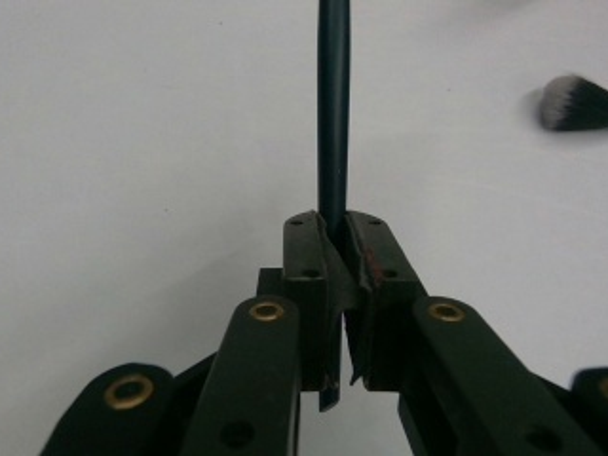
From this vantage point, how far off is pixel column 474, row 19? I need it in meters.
Approximately 0.223 metres
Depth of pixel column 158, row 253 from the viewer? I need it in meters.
Approximately 0.143 metres
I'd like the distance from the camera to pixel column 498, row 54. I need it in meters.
Approximately 0.214 metres
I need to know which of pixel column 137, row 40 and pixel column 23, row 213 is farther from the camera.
Pixel column 137, row 40
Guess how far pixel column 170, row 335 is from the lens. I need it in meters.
Approximately 0.131 metres
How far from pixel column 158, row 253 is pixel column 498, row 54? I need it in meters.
Approximately 0.193 metres
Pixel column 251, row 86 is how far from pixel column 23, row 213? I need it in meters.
Approximately 0.103 metres
